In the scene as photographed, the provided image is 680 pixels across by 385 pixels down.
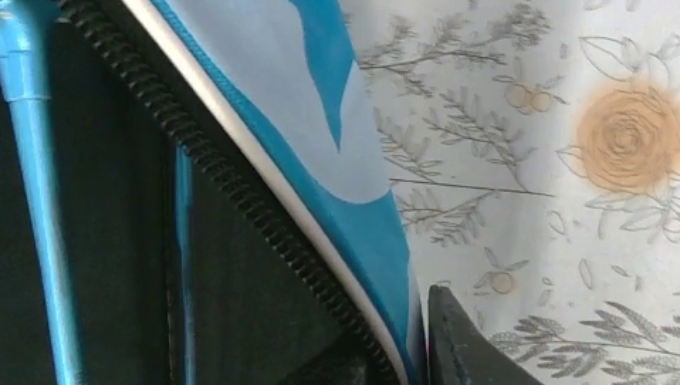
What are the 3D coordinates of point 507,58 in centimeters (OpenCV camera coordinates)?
(6.8, -5.4, 24.6)

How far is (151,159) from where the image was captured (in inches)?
9.74

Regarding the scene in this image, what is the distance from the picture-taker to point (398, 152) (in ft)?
0.839

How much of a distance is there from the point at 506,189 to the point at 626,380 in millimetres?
95

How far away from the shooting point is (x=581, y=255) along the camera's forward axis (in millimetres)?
243

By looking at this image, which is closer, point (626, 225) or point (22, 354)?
point (626, 225)

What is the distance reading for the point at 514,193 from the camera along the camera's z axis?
247mm

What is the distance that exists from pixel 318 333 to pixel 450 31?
13.4 centimetres

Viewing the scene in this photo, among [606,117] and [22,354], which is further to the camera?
[22,354]

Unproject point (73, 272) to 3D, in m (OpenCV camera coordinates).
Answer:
(-0.105, 0.032, 0.257)

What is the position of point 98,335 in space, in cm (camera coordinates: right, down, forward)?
(-9.8, 5.9, 26.2)

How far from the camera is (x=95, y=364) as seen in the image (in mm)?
265

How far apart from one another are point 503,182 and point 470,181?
1.3cm

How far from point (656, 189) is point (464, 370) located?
18.5 cm

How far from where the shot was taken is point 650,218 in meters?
0.237

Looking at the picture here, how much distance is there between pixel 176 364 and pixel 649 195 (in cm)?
20.9

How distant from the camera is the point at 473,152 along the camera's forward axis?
25.0 cm

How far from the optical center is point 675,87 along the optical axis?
23.4 cm

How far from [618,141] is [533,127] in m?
0.035

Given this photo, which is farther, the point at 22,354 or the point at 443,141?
the point at 22,354

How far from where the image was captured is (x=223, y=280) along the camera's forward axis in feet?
0.840
